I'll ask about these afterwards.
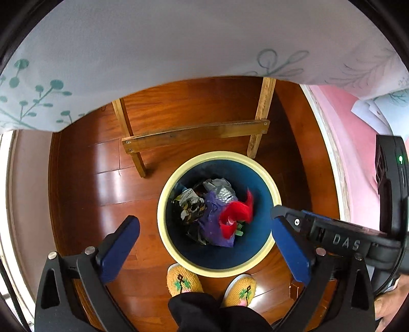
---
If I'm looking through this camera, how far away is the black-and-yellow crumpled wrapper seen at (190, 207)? 35.1 centimeters, roughly.
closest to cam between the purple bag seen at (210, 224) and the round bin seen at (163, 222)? I'd say the round bin.
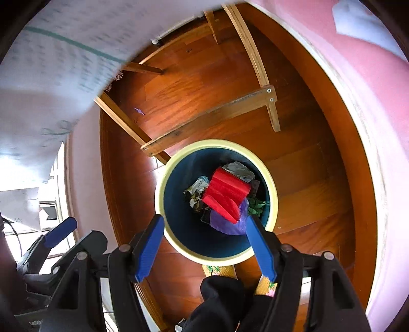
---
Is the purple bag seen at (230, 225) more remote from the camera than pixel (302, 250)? nope
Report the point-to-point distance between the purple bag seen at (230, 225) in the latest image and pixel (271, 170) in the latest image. My estimate is 22.8 centimeters.
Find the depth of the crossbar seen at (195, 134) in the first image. I'd estimate 39.8 centimeters.
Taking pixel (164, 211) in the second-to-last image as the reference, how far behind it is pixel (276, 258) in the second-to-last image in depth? I'd say 24.5 centimeters.
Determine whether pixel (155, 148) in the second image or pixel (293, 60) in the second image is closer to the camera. Pixel (293, 60) in the second image is closest.
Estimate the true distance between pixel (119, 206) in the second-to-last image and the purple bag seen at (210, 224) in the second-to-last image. About 33.1 centimeters, straight-line.
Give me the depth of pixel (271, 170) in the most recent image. Its depth is about 45.6 centimeters.
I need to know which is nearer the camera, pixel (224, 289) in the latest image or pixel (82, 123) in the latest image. Pretty sure it's pixel (224, 289) in the latest image.
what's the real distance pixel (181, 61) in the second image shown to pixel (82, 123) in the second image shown My estimate is 58.3 centimeters.
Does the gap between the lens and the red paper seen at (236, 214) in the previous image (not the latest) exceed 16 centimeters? yep
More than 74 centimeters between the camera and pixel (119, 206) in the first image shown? nope
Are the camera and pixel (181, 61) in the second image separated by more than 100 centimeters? nope
